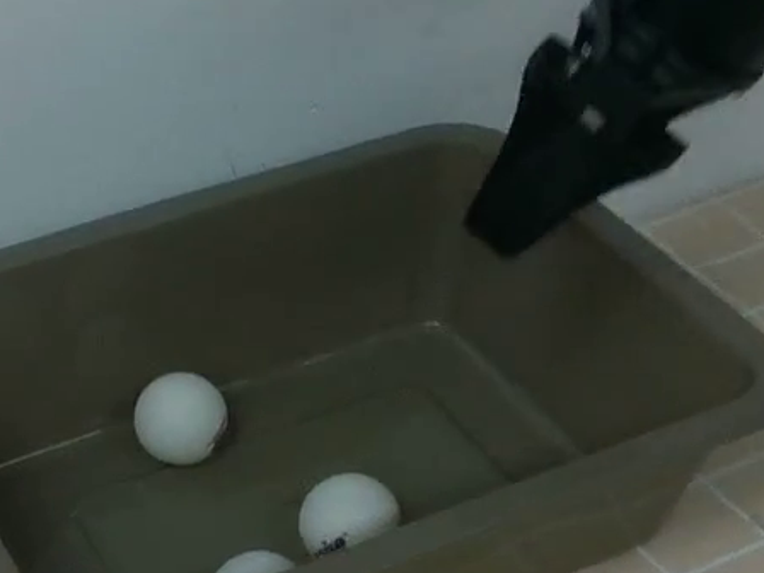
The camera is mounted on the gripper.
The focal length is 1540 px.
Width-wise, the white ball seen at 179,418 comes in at four centimetres.
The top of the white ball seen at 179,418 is four centimetres above the floor.
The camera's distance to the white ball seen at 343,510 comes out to fifty-nine centimetres.
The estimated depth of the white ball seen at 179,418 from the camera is sixty-four centimetres.
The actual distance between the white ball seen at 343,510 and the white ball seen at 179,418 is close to nine centimetres.
